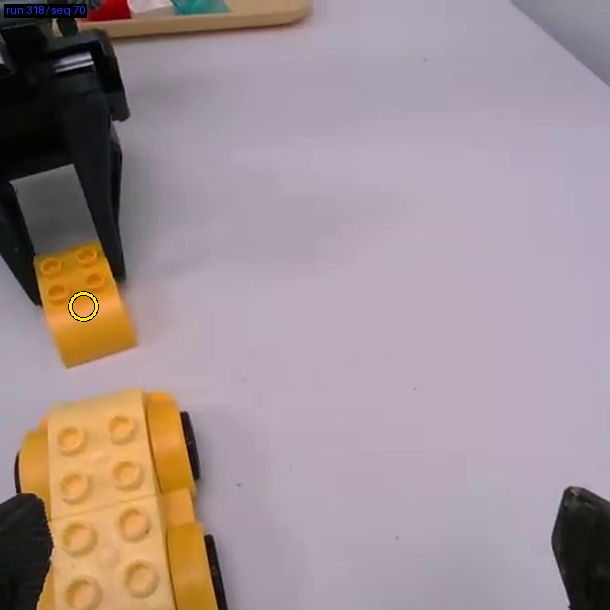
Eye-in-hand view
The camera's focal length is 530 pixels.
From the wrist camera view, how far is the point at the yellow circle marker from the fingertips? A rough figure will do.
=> 168 millimeters.
